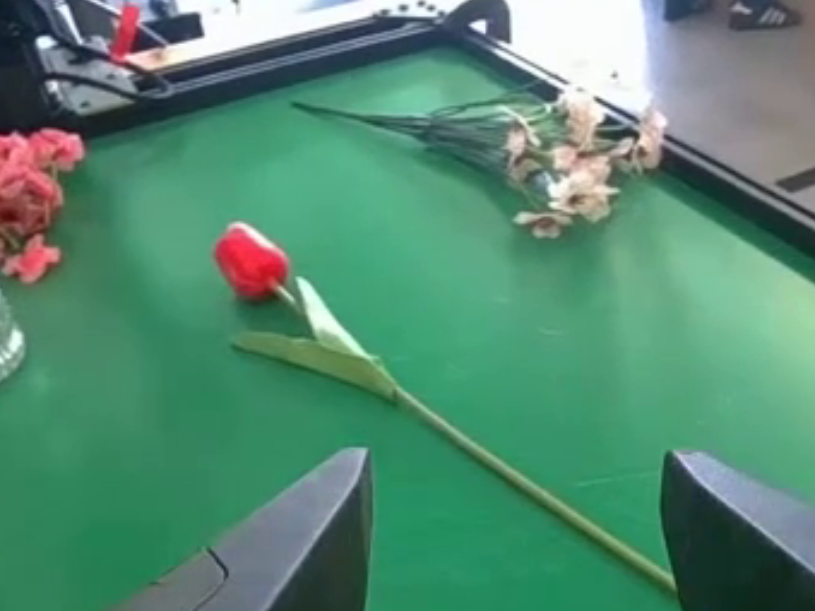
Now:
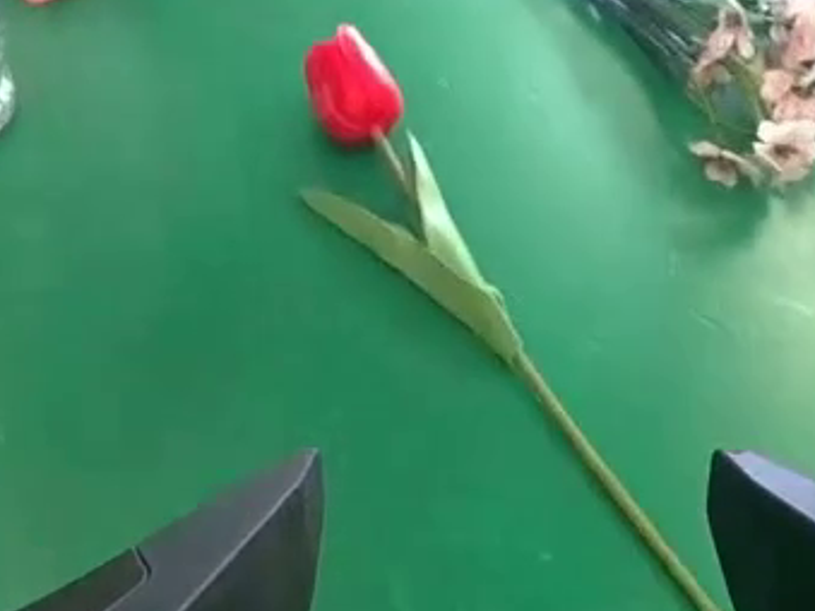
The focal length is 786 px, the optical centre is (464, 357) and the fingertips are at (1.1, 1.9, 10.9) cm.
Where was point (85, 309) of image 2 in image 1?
[94, 454]
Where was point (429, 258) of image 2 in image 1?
[321, 350]
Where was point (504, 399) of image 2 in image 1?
[399, 426]
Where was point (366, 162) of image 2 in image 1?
[271, 305]
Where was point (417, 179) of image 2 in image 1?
[304, 302]
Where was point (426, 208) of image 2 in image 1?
[313, 318]
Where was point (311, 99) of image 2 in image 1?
[224, 278]
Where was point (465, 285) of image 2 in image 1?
[348, 358]
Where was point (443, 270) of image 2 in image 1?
[332, 354]
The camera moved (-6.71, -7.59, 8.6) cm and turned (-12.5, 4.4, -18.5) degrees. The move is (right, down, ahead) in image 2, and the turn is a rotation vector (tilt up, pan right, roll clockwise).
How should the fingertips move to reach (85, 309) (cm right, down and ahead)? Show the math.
In image 1: (94, 454)
Lens distortion: small
Corrected for the turn = (94, 454) rotated by (12.5, -4.4, 18.5) degrees = (28, 146)
Shift in y = 146 − 309 = -163 px
Pixels from centre = 146 − 357 = -211 px
Depth = (focal length × move down − pixels from centre × move ahead) ÷ shift = (786 × (-7.59) − (-211) × 8.6) ÷ (-163) = (-5965.74 − (-1814.6)) ÷ (-163) = -4151.14 ÷ (-163) = 25.5 cm
Right of the camera = (x − centre x) × depth ÷ focal length = (85 − 464) × 25.5 ÷ 786 = -12.3 cm
Down from the camera = (y − centre y) × depth ÷ focal length = (309 − 357) × 25.5 ÷ 786 = -1.6 cm
Offset = (right, down, depth) − fingertips = (-12.3, -1.6, 25.5) − (1.1, 1.9, 10.9) = (-13.4, -3.5, 14.6) cm
Between the fingers? no
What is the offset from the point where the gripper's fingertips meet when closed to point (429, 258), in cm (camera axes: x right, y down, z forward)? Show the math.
In image 1: (321, 350)
Lens distortion: small
Corrected for the turn = (321, 350) rotated by (12.5, -4.4, 18.5) degrees = (291, 119)
Shift in y = 119 − 258 = -139 px
Pixels from centre = 119 − 357 = -238 px
Depth = (focal length × move down − pixels from centre × move ahead) ÷ shift = (786 × (-7.59) − (-238) × 8.6) ÷ (-139) = (-5965.74 − (-2046.8)) ÷ (-139) = -3918.94 ÷ (-139) = 28.2 cm
Right of the camera = (x − centre x) × depth ÷ focal length = (429 − 464) × 28.2 ÷ 786 = -1.3 cm
Down from the camera = (y − centre y) × depth ÷ focal length = (258 − 357) × 28.2 ÷ 786 = -3.6 cm
Offset = (right, down, depth) − fingertips = (-1.3, -3.6, 28.2) − (1.1, 1.9, 10.9) = (-2.4, -5.5, 17.3) cm
Between the fingers? no
